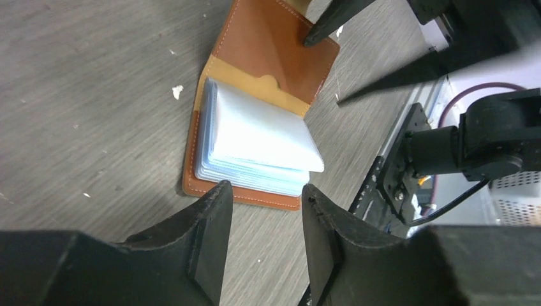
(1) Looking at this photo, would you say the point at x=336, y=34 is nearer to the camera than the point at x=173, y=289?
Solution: no
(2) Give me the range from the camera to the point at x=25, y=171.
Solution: 12.9 cm
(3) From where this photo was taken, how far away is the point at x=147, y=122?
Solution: 16.9 cm
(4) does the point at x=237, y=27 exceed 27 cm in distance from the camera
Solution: no
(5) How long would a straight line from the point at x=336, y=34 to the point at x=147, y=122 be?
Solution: 25.1 cm
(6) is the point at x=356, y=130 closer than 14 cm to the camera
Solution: no
